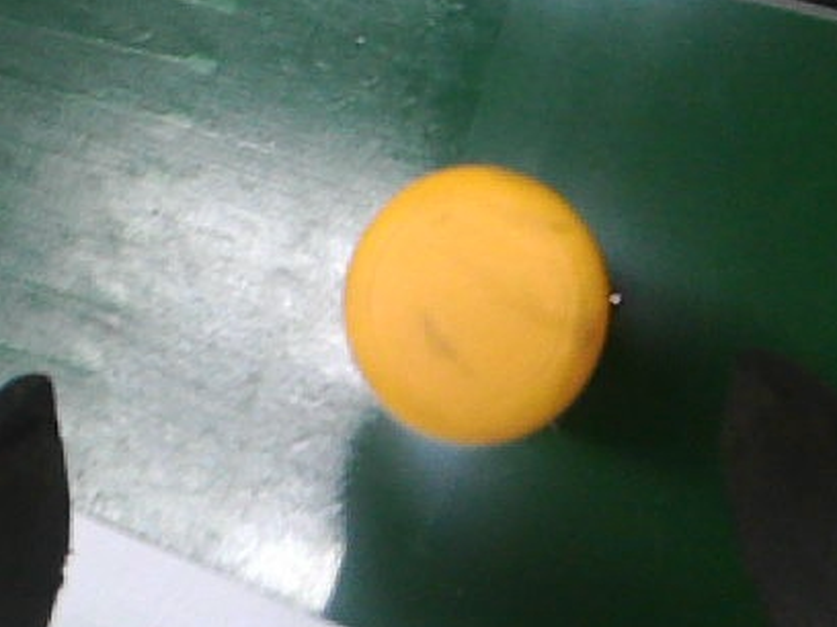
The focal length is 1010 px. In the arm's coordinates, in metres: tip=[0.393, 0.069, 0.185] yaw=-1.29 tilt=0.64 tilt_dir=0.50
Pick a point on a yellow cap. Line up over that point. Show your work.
Yellow cap: at (476, 304)
Where the gripper would land: (448, 443)
Gap right in the image ≈ 0.006 m
Gap up in the image ≈ 0.020 m
Image right, in the arm's axes = (cos(yaw), sin(yaw)) = (cos(-1.29), sin(-1.29)) = (0.277, -0.961)
Image up, in the arm's axes = (-sin(yaw), cos(yaw)) = (0.961, 0.277)
Move = gap right × image right + gap up × image up = 0.006 × (0.277, -0.961) + 0.020 × (0.961, 0.277) = (0.021, 0.000) m
Goal = tip + move = (0.393, 0.069) + (0.021, 0.000) = (0.414, 0.069) m
Length of the move = √(0.021² + 0.000²) = 0.021 m
Lined up to begin with (within 0.02 m)? 0.021 ≥ 0.02, so no
